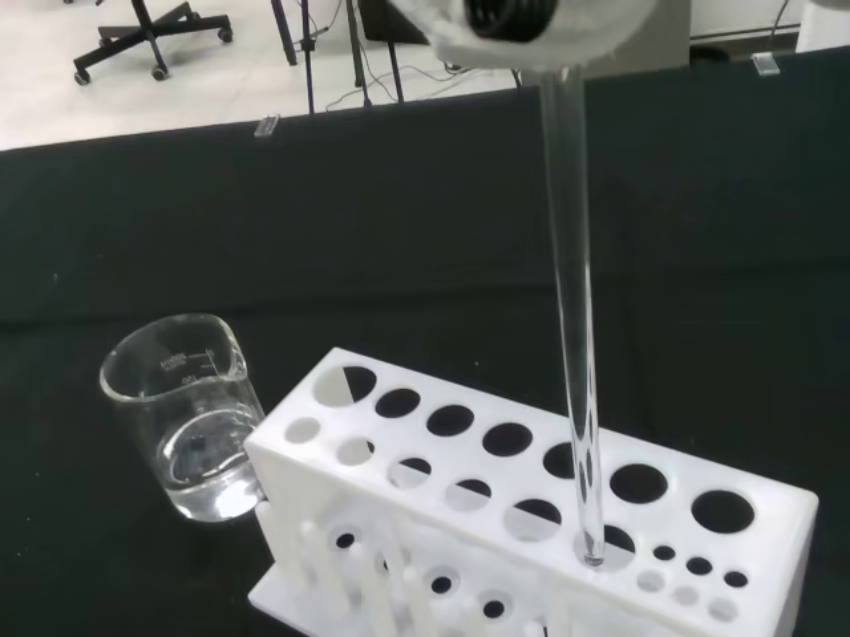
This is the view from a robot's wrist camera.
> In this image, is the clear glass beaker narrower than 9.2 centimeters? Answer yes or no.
yes
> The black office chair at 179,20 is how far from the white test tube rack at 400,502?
362 centimeters
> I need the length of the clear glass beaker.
12 centimeters
